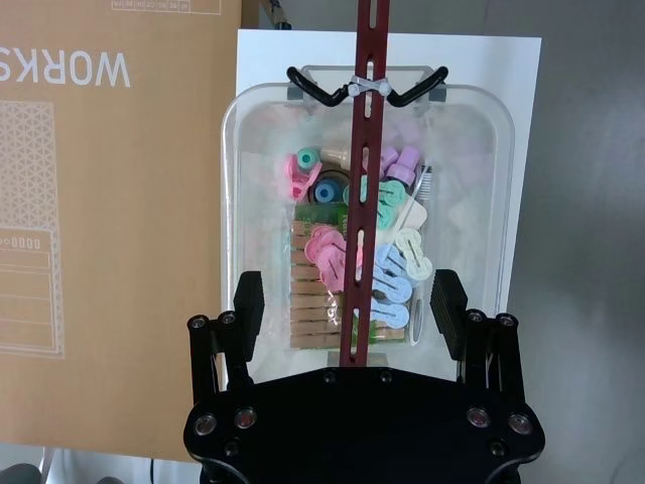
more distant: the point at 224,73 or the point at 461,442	point at 224,73
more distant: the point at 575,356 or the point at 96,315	point at 575,356
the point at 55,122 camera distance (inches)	18.6
